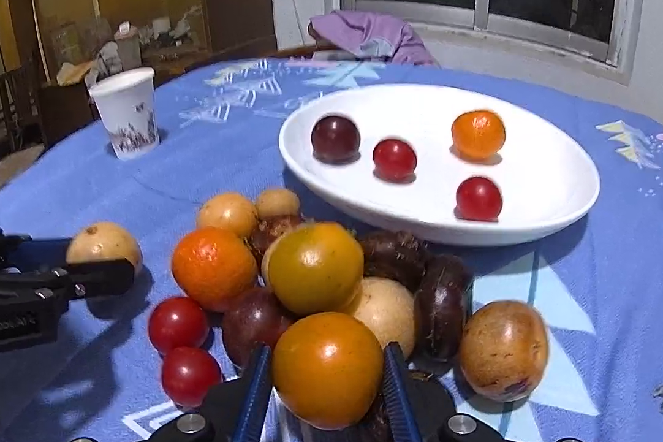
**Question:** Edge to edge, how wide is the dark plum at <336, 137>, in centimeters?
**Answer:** Approx. 3.7 centimeters.

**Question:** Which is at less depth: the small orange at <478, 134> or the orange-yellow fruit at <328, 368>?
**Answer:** The orange-yellow fruit.

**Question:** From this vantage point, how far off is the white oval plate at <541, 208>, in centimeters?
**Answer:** Approx. 24.4 centimeters.

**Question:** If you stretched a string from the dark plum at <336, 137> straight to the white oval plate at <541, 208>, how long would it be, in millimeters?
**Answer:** Approx. 162 millimeters.

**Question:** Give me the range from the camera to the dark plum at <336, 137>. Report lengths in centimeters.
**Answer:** Approx. 27.4 centimeters.

